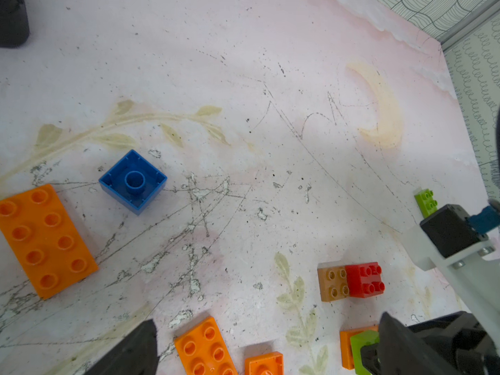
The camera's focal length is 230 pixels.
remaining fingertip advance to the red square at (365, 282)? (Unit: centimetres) 12.0 cm.
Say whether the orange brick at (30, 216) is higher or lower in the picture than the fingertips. Higher.
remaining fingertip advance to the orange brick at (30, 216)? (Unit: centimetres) 6.4 cm.
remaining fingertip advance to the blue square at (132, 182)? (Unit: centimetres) 10.0 cm.
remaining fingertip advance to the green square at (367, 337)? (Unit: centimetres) 8.7 cm.
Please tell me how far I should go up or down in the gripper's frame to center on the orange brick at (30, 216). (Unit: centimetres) Up by 1.4 cm.
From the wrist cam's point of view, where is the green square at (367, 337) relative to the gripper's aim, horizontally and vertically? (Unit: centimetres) Right by 9.7 cm / down by 12.9 cm.
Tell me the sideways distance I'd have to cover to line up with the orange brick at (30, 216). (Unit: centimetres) Left by 15.0 cm.
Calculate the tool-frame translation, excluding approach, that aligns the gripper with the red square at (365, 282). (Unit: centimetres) Right by 10.1 cm / down by 9.3 cm.
